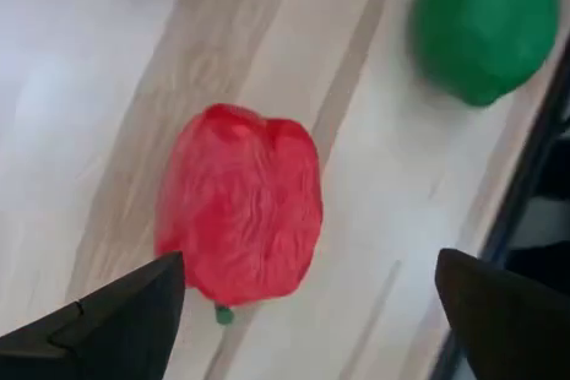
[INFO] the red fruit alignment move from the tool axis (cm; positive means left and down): [2.4, -0.3]
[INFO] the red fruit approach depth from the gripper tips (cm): 4.4
